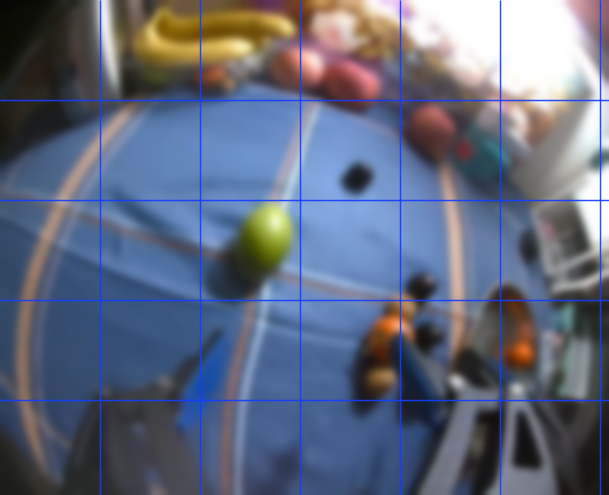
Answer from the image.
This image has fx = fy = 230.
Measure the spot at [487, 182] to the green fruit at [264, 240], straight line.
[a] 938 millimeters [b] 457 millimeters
b

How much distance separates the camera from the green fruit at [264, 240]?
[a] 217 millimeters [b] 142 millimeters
b

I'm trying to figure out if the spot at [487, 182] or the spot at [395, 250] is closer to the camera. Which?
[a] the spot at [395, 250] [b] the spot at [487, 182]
a

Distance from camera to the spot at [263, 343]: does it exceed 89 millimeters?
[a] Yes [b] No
a

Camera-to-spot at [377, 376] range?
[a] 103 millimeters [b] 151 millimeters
b

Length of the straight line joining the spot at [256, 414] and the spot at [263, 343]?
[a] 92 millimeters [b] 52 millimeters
b

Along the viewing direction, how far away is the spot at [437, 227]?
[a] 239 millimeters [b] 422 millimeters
a

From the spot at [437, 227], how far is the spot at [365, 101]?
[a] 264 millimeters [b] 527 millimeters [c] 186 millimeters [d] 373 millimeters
c

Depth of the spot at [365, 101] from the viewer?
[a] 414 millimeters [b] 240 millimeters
b

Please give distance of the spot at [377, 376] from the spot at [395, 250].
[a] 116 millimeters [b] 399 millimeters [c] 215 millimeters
a

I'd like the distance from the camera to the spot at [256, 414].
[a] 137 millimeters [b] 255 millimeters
a

